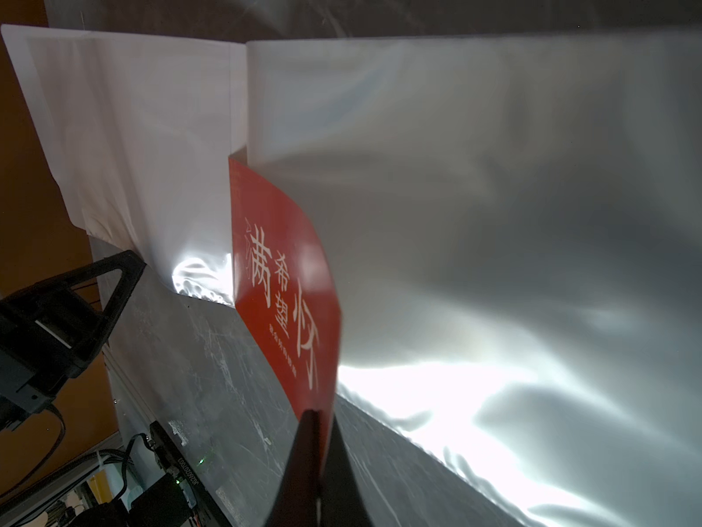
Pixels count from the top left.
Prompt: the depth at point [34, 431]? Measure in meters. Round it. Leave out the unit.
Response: 0.49

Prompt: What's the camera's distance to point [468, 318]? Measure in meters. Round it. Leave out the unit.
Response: 0.12

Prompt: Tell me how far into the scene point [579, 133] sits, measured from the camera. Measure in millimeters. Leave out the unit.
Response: 91

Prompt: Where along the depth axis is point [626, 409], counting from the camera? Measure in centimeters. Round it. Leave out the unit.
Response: 10

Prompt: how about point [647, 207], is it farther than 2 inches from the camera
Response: yes

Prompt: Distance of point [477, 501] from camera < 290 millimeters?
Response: yes

